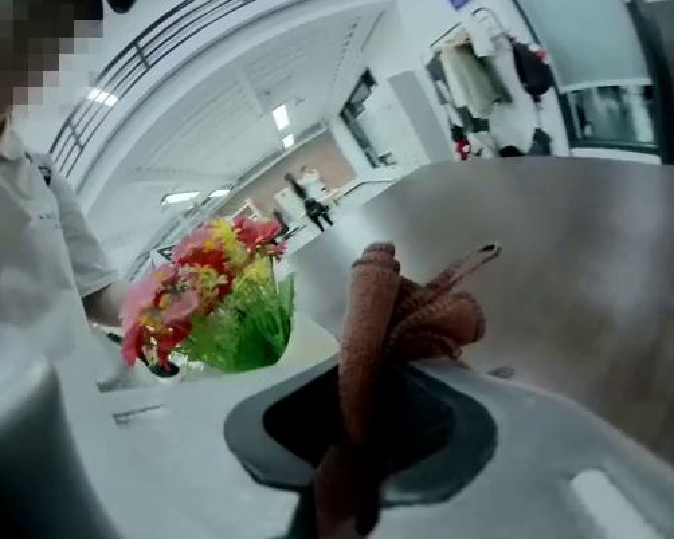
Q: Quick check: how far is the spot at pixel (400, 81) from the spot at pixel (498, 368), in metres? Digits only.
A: 3.10
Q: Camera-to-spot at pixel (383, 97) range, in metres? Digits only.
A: 2.17
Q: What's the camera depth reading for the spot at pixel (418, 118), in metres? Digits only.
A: 2.10
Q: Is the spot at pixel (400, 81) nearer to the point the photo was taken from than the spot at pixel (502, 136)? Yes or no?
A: no
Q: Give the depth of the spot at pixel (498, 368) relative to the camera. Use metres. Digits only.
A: 0.11
